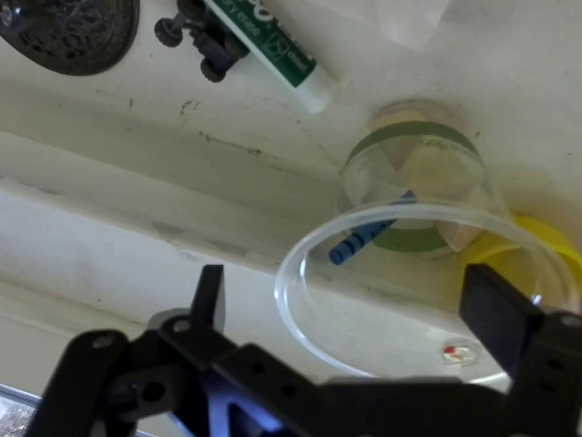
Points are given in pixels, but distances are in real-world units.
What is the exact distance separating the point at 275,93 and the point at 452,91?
3.32 inches

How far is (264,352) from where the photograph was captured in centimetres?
9.6

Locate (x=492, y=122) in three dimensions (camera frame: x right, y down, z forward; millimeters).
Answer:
(95, -46, 218)

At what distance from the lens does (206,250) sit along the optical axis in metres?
0.210

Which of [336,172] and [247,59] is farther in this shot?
[336,172]

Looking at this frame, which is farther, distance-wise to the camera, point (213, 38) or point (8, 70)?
point (8, 70)

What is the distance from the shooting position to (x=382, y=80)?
214mm

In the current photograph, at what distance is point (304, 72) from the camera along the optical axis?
20.6cm

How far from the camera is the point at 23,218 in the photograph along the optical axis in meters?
0.218

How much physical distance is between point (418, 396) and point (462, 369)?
0.481 ft

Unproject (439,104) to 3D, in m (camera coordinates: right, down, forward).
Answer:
(0.070, -0.054, 0.217)

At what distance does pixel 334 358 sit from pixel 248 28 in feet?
0.545

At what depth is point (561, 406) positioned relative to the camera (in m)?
0.082

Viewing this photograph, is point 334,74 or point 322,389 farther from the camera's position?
point 334,74

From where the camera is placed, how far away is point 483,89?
208 mm

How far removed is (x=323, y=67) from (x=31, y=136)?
0.196 meters

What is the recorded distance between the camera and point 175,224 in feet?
0.706

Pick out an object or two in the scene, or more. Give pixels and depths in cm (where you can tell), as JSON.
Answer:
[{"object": "blue crayon", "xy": [365, 237]}, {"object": "yellow cup", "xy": [553, 252]}, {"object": "pale tan wooden block", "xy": [432, 167], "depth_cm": 19.1}]
